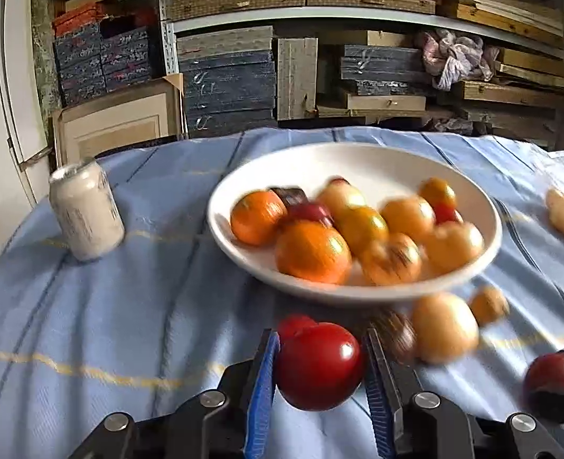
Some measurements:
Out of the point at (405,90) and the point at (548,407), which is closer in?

The point at (548,407).

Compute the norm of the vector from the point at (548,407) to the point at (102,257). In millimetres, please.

364 millimetres.

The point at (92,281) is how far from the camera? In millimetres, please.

265 millimetres.

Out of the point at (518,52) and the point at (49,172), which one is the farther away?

The point at (49,172).

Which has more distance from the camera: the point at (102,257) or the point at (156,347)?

The point at (102,257).

